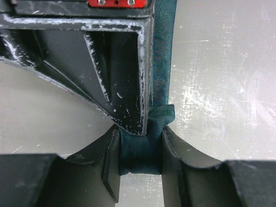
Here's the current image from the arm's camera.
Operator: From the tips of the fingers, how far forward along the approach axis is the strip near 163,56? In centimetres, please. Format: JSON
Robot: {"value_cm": 3.9}
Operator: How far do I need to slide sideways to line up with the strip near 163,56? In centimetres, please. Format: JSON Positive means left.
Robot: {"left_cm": -1.8}
